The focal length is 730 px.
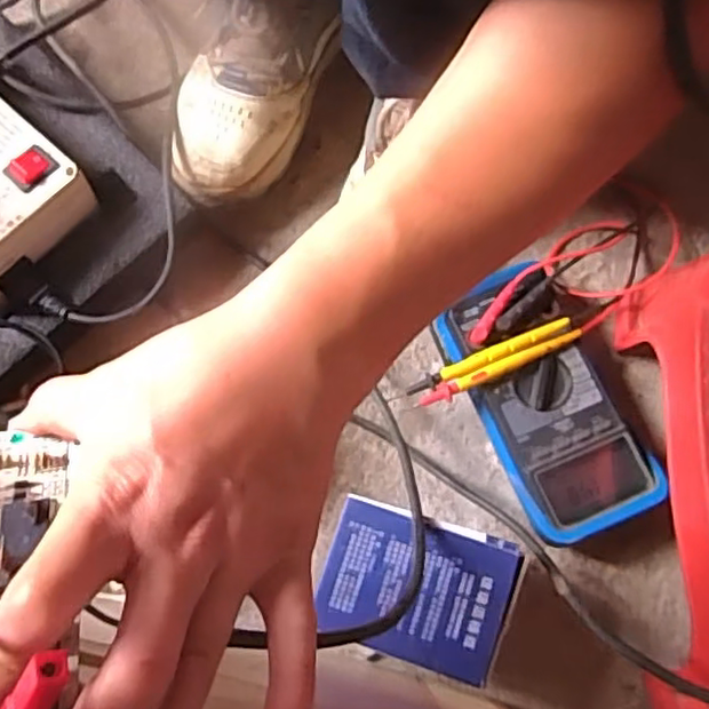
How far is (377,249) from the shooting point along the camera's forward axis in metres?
0.252

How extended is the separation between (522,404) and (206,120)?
0.321m

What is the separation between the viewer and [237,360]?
0.245 m

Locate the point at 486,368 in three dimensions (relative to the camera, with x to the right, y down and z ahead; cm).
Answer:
(9.3, 1.0, 51.5)

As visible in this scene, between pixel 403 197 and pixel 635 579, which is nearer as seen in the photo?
pixel 403 197

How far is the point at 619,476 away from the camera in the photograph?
0.523 m

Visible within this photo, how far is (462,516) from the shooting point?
537mm

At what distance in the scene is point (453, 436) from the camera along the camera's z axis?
0.555 m

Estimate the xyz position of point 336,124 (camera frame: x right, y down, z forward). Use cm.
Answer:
(-1.5, -19.4, 61.6)

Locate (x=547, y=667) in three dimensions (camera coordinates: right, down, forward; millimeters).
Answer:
(135, 218, 510)

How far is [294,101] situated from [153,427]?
400mm

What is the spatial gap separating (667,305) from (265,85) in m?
0.332

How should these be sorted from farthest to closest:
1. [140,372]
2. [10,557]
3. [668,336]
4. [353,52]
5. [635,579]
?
[635,579]
[668,336]
[353,52]
[140,372]
[10,557]

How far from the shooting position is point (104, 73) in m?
0.645

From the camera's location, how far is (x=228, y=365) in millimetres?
244

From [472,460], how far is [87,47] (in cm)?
49.0

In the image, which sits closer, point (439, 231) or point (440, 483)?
point (439, 231)

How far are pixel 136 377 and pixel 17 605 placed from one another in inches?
3.31

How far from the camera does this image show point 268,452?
0.804ft

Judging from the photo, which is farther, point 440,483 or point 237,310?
point 440,483

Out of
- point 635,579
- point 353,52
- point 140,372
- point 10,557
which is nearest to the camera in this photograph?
point 10,557

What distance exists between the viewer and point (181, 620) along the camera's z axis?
22.2 cm

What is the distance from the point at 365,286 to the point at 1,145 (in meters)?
0.393
